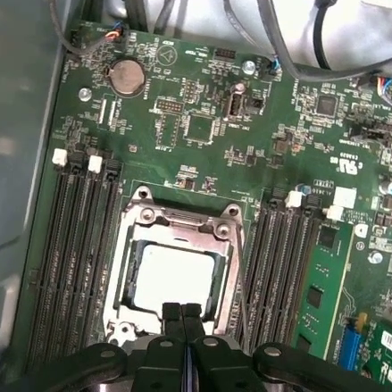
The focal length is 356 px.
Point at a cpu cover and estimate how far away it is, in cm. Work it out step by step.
Position in the image: (178, 229)
Opposite edges: (113, 262), (241, 285)
Apparent size = √((241 - 113)² + (285 - 262)²) = 130 px
Physical size ≈ 8.0 cm
Depth = focal length × physical size / apparent size = 356 × 8.0 / 130 = 21.9 cm
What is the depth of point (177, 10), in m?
0.229
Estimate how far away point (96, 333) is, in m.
0.217
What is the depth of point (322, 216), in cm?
20.6
